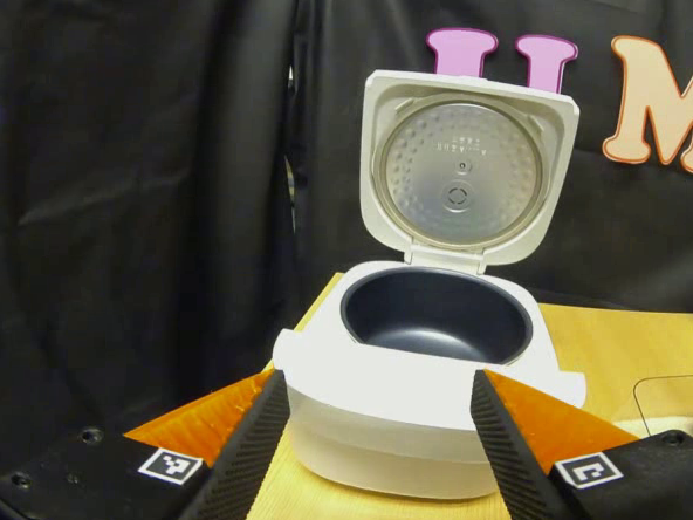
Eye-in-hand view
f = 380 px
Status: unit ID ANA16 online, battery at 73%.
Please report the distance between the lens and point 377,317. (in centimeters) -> 45.2
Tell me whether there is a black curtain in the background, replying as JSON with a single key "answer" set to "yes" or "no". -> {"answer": "yes"}
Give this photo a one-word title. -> Cooker
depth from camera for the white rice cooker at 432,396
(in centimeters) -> 21.1
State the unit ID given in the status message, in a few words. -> The unit ID is ANA16.
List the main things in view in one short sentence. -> An open white rice cooker on a wooden table, a black curtain, some colourful letters and two gripper fingers are in view.
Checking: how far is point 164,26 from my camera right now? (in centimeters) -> 39.0
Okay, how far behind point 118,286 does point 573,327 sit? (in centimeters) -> 9.1
